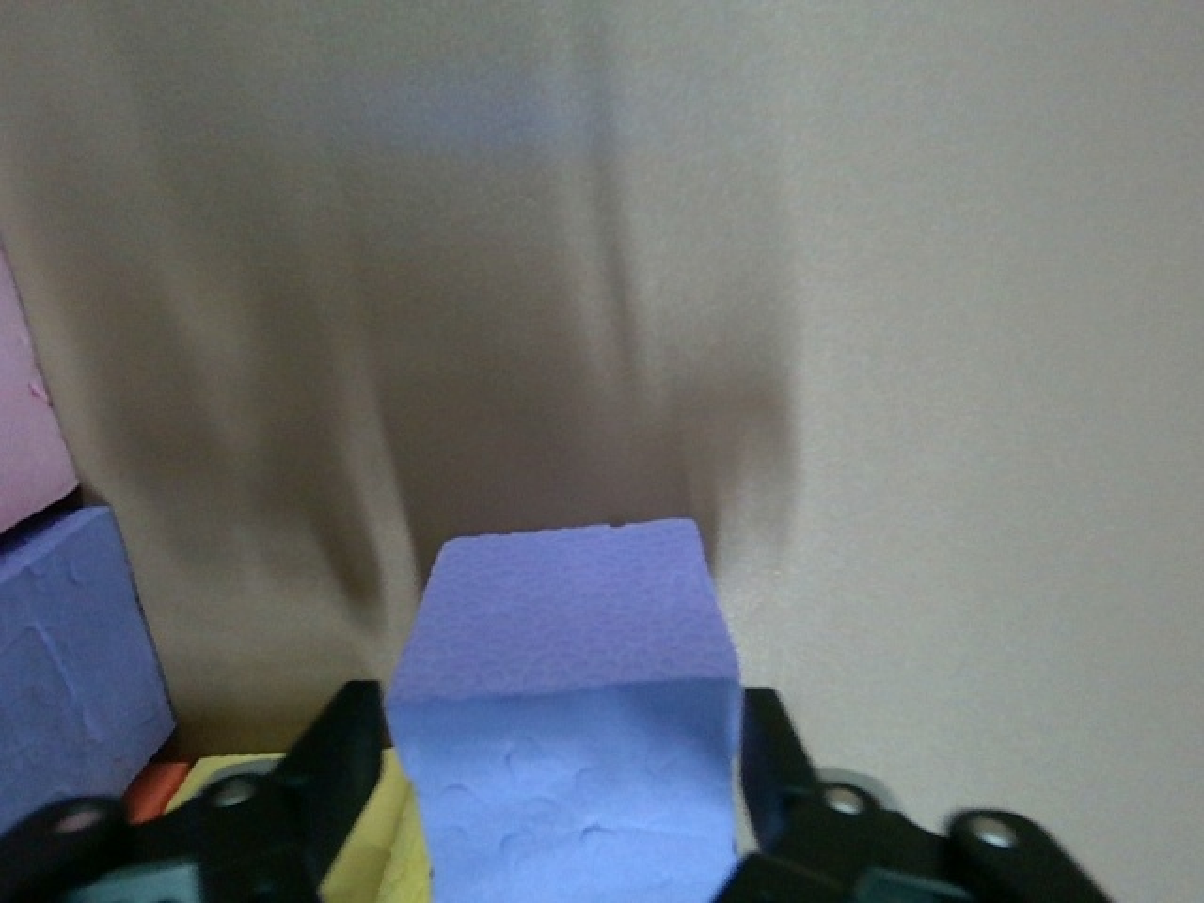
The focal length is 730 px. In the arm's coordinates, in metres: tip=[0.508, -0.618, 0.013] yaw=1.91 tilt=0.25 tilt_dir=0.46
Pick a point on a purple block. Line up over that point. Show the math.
Purple block: at (85, 713)
Spot straight below the gripper: (562, 735)
Gap right in the image ≈ -0.102 m
Gap up in the image ≈ 0.012 m
Image right, in the arm's axes = (cos(yaw), sin(yaw)) = (cos(1.91), sin(1.91)) = (-0.333, 0.943)
Image up, in the arm's axes = (-sin(yaw), cos(yaw)) = (-0.943, -0.333)
Move = gap right × image right + gap up × image up = -0.102 × (-0.333, 0.943) + 0.012 × (-0.943, -0.333) = (0.023, -0.100) m
New position = tip + move = (0.508, -0.618) + (0.023, -0.100) = (0.531, -0.718) m
Length of the move = √(0.023² + (-0.100)²) = 0.103 m
Lined up to begin with (within 0.02 m)? 0.103 ≥ 0.02, so no
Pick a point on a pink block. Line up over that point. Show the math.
Pink block: at (34, 461)
Spot straight below the gripper: (562, 735)
Gap right in the image ≈ -0.110 m
Gap up in the image ≈ 0.064 m
Image right, in the arm's axes = (cos(yaw), sin(yaw)) = (cos(1.91), sin(1.91)) = (-0.333, 0.943)
Image up, in the arm's axes = (-sin(yaw), cos(yaw)) = (-0.943, -0.333)
Move = gap right × image right + gap up × image up = -0.110 × (-0.333, 0.943) + 0.064 × (-0.943, -0.333) = (-0.024, -0.125) m
New position = tip + move = (0.508, -0.618) + (-0.024, -0.125) = (0.484, -0.743) m
Length of the move = √((-0.024)² + (-0.125)²) = 0.127 m
Lined up to begin with (within 0.02 m)? 0.127 ≥ 0.02, so no
